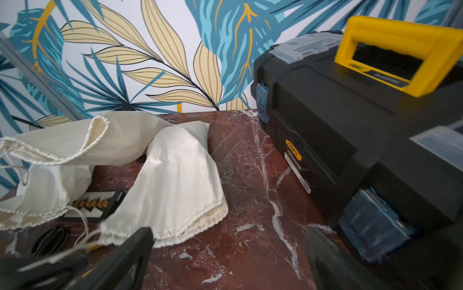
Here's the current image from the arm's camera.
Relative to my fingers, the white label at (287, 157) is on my right.
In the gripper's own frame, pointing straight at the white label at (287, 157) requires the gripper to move down.
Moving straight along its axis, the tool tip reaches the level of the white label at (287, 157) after 23.1 centimetres.
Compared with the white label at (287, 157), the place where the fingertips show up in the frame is lower.
